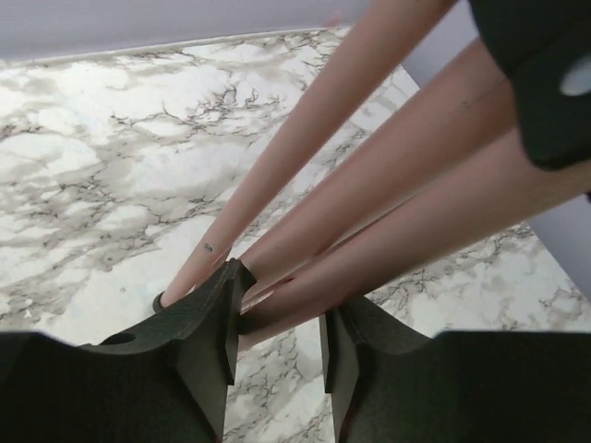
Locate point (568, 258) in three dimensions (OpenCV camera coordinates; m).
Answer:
(0.403, 0.049, 0.534)

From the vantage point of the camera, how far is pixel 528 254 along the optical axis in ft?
1.677

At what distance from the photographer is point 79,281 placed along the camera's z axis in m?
0.290

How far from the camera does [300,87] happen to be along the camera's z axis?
1.602 ft

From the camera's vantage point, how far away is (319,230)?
0.110m

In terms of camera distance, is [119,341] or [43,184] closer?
[119,341]

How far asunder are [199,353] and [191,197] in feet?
0.969

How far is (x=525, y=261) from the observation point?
1.645ft

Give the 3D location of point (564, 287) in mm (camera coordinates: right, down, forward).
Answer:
(378, 87, 509)

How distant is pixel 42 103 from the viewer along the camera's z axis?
0.345 metres

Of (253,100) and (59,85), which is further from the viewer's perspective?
(253,100)

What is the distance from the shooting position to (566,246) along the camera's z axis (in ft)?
1.753

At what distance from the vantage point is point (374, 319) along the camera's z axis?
3.41 inches

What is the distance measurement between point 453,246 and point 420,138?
2.6 cm

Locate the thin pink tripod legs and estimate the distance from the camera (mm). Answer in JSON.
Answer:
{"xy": [369, 184], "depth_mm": 94}

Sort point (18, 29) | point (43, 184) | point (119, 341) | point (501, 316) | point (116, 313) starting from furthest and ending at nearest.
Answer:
point (501, 316) → point (18, 29) → point (43, 184) → point (116, 313) → point (119, 341)

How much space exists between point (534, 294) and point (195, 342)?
528 mm

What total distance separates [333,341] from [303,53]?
1.661 feet
